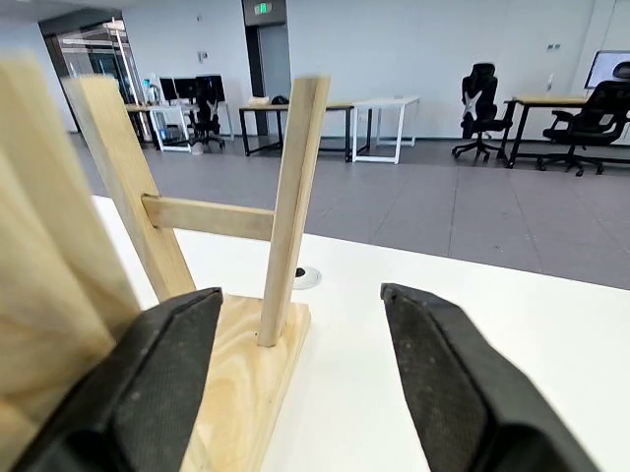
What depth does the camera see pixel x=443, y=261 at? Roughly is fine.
39 cm
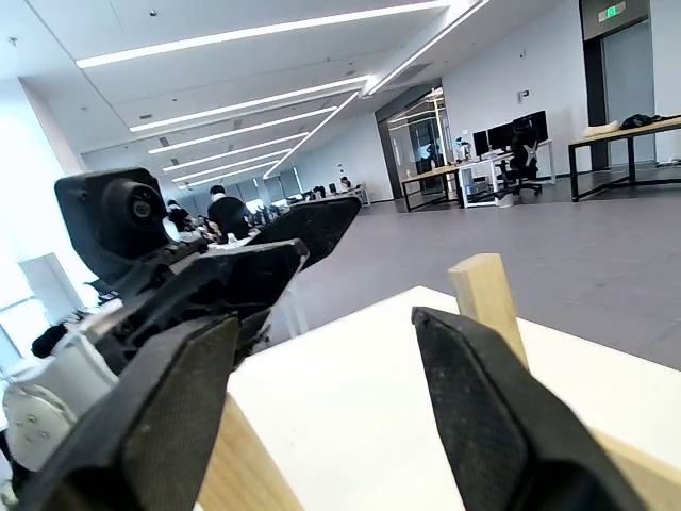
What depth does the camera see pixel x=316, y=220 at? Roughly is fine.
15 cm
